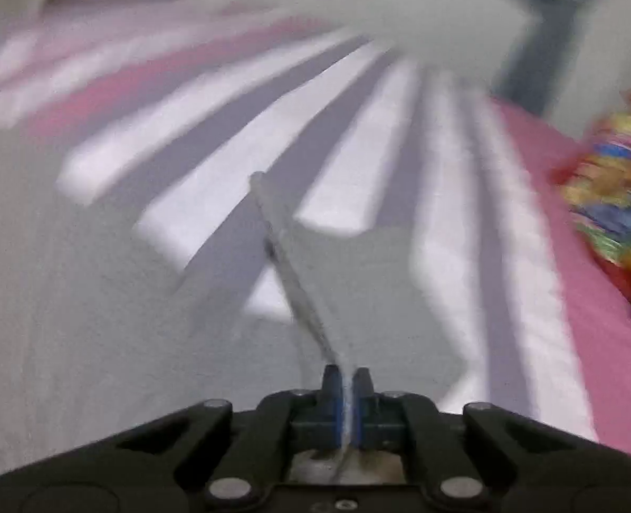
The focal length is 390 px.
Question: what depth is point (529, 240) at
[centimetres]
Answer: 40.8 cm

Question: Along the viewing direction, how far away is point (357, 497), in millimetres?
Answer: 53 mm

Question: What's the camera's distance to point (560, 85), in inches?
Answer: 60.8 in

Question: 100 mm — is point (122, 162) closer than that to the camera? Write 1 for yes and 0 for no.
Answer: 0

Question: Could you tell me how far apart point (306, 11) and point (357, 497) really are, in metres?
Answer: 2.011 m

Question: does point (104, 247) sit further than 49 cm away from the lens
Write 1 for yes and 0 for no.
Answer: 0

